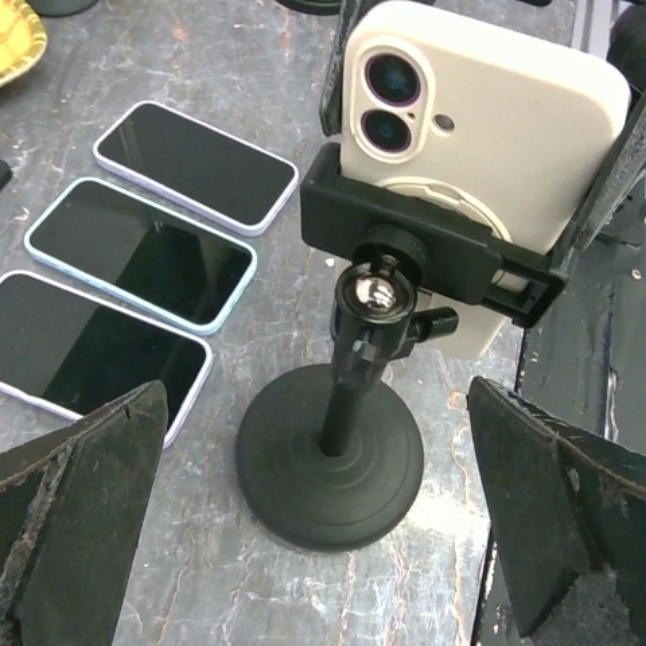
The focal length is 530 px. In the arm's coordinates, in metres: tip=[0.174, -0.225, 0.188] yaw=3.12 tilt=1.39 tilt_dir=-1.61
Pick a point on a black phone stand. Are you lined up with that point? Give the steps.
Black phone stand: at (329, 438)
Going straight down, the gripper lands at: (295, 505)
Gap right in the image ~ 0.017 m
Gap up in the image ~ 0.033 m
Image right, in the arm's axes = (cos(yaw), sin(yaw)) = (cos(3.12), sin(3.12)) = (-1.000, 0.022)
Image up, in the arm's axes = (-sin(yaw), cos(yaw)) = (-0.022, -1.000)
Move = gap right * image right + gap up * image up = 0.017 * (-1.000, 0.022) + 0.033 * (-0.022, -1.000) = (-0.018, -0.033) m
Target = tip + move = (0.174, -0.225) + (-0.018, -0.033) = (0.156, -0.258) m
Length of the move = sqrt((-0.018)**2 + (-0.033)**2) = 0.038 m
Lined up (within 0.02 m)? 0.038 >= 0.02, so no
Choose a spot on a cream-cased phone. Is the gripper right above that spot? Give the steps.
Cream-cased phone: at (483, 120)
Going straight down, the gripper lands at: (295, 505)
Gap right in the image ~ 0.041 m
Gap up in the image ~ 0.058 m
Image right, in the arm's axes = (cos(yaw), sin(yaw)) = (cos(3.12), sin(3.12)) = (-1.000, 0.022)
Image up, in the arm's axes = (-sin(yaw), cos(yaw)) = (-0.022, -1.000)
Move = gap right * image right + gap up * image up = 0.041 * (-1.000, 0.022) + 0.058 * (-0.022, -1.000) = (-0.042, -0.057) m
Target = tip + move = (0.174, -0.225) + (-0.042, -0.057) = (0.132, -0.282) m
Length of the move = sqrt((-0.042)**2 + (-0.057)**2) = 0.071 m
Lined up (within 0.02 m)? 0.071 >= 0.02, so no
